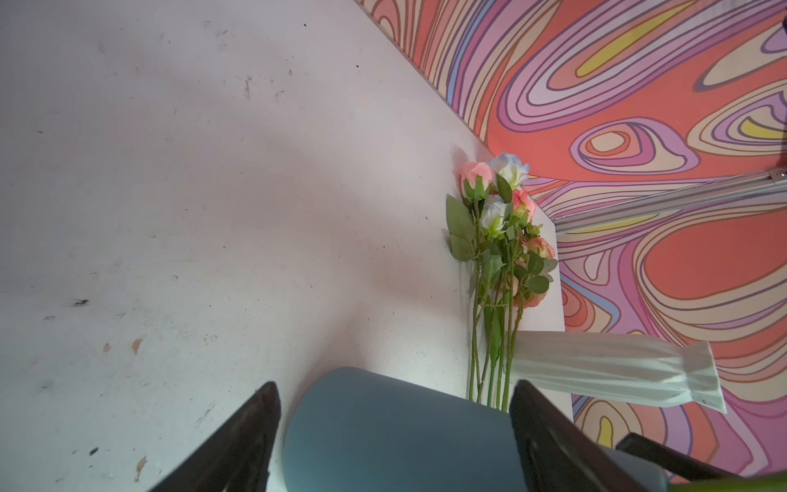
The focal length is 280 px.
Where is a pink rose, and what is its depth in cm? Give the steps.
Pixel: (474, 169)
Edges: (460, 180), (494, 171)
Span in the image = sqrt((494 - 460)**2 + (180 - 171)**2) = 35 px
Real span ~ 5.6 cm
Distance from the camera = focal length * real span / span in the image = 280 * 5.6 / 35 = 44.8 cm
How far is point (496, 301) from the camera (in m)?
0.46
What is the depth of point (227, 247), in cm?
20.7
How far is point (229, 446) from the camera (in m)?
0.07
